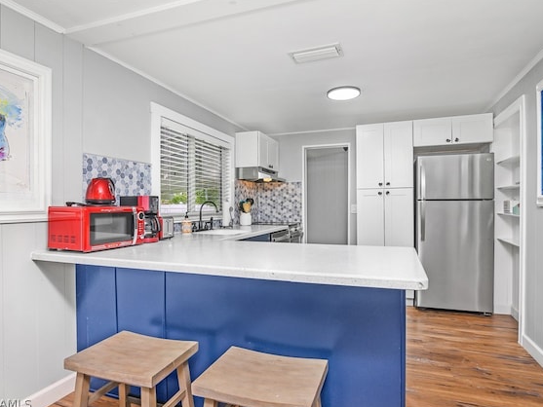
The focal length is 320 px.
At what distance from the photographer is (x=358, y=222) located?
12.9ft

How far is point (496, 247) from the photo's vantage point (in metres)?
3.39

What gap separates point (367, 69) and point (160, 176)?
1.95m

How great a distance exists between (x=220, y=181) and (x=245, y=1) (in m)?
2.51

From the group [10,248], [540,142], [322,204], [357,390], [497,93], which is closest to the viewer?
[357,390]

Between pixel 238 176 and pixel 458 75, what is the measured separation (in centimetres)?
261

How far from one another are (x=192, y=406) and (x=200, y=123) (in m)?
2.70

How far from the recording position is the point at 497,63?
244 cm

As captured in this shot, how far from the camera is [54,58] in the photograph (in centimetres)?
193

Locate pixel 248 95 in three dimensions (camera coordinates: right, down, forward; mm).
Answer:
(-231, -1070, 3154)

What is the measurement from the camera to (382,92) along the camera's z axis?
3.00 m

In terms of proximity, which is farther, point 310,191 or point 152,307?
point 310,191

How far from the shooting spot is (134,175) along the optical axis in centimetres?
250

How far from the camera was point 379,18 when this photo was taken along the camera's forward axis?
184cm

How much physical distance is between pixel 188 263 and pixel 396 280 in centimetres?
86

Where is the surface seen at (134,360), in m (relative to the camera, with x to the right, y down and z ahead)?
(-0.57, 0.65, 1.31)

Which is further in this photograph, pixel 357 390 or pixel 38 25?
pixel 38 25

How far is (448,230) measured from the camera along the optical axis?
3.45 m

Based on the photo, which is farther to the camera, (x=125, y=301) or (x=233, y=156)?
(x=233, y=156)

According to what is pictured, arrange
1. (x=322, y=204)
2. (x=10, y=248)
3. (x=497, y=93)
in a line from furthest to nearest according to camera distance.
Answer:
(x=322, y=204) → (x=497, y=93) → (x=10, y=248)

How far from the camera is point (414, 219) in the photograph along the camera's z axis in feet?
12.5

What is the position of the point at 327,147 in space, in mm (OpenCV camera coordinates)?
(820, -825, 4662)

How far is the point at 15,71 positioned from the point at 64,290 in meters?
1.29
